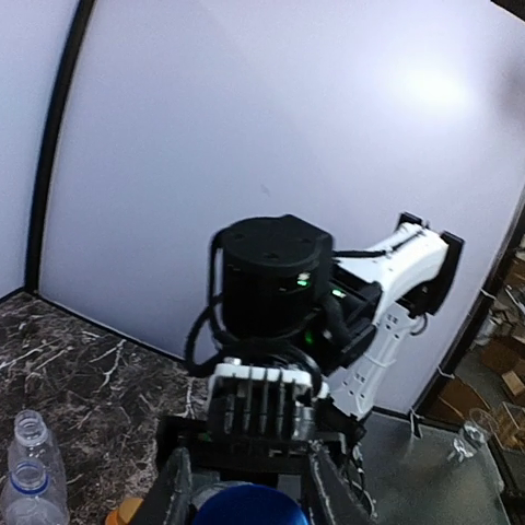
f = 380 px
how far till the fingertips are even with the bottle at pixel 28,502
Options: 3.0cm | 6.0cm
6.0cm
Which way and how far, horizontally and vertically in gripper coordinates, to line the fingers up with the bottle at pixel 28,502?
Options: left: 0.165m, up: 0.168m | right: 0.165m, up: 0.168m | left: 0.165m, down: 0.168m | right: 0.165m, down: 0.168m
left: 0.165m, down: 0.168m
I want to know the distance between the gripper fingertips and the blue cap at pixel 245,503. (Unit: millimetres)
16mm
